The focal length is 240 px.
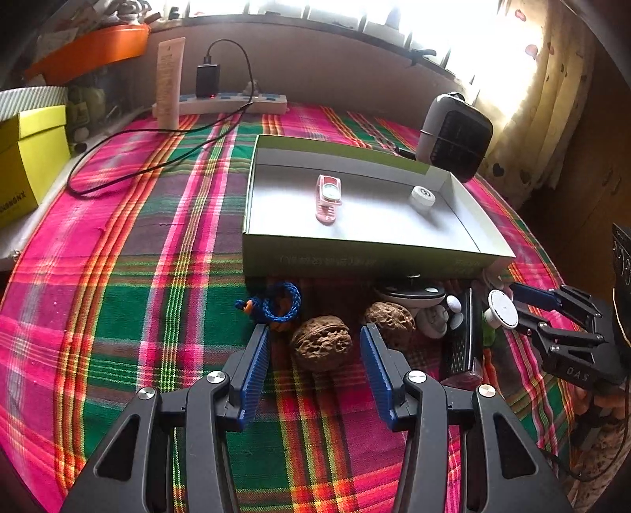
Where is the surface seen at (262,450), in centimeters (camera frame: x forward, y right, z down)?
(8.8, -2.4, 8.5)

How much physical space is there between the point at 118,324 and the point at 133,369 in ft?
0.102

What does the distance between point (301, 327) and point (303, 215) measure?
0.104m

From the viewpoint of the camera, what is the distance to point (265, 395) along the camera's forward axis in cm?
10.6

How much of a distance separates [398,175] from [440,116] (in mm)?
131

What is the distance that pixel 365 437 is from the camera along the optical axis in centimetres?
10.0

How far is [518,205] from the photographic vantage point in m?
0.700

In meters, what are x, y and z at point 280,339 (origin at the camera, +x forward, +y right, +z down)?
(0.127, -0.019, 0.039)

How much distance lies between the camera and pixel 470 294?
0.142 metres

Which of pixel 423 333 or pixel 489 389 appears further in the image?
pixel 423 333

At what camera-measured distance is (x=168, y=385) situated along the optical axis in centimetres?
9.6

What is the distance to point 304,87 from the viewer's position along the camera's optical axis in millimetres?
464

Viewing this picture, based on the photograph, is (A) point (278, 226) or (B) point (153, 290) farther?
(A) point (278, 226)

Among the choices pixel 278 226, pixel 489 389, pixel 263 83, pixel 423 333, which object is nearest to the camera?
pixel 489 389

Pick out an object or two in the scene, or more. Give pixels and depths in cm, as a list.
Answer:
- walnut [321,347]: 10.7 cm
- small white round jar [422,197]: 22.8 cm
- shallow green-rimmed box [354,258]: 14.3 cm

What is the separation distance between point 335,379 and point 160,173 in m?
0.246

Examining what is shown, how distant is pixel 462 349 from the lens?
4.68 inches

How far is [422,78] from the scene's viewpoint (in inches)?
18.61
